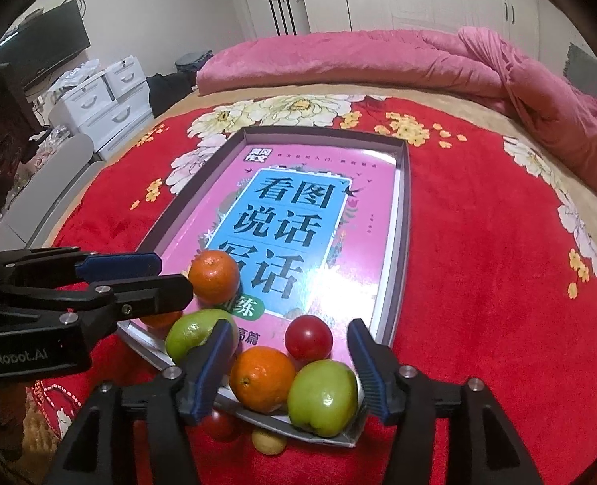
Depth reading at the green fruit located at (321,399)?
Approx. 10.3 cm.
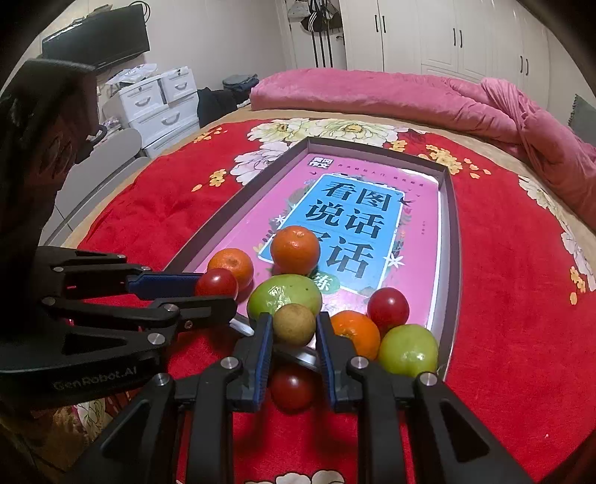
Depth reading at the tomato located at (387,306)?
Approx. 14.2 cm.
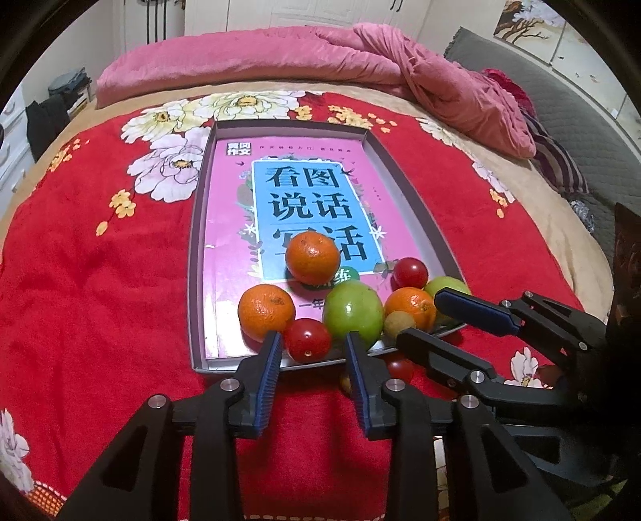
Depth reading at the shallow box located at (196,225)?
Approx. 18.3 cm.
